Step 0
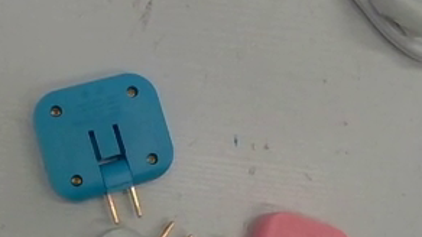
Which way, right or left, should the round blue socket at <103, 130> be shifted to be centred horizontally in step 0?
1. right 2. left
1
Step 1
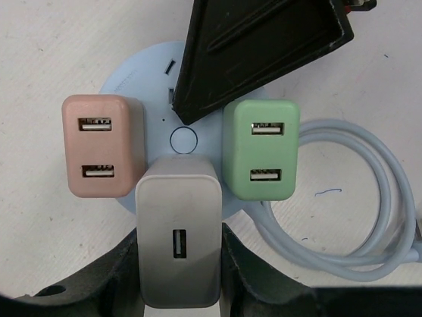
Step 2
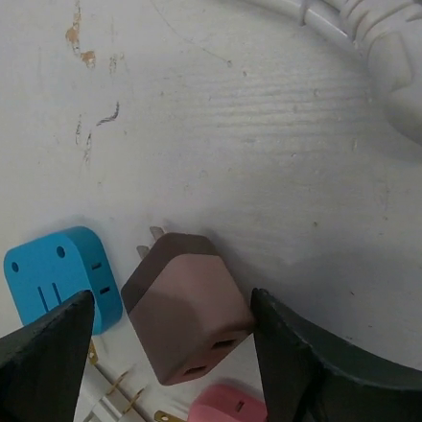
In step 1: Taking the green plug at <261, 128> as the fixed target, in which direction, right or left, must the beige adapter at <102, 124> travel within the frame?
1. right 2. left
1
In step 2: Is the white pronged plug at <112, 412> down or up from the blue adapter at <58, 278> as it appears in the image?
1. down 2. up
1
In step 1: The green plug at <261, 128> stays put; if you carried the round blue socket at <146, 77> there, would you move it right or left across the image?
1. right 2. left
1
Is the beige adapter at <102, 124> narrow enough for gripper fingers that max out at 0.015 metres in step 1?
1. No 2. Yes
1
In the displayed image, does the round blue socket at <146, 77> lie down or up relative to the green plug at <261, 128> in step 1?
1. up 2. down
1
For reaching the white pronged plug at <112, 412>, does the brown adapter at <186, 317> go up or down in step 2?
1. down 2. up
1
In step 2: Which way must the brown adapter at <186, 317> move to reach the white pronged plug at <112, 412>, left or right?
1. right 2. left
2
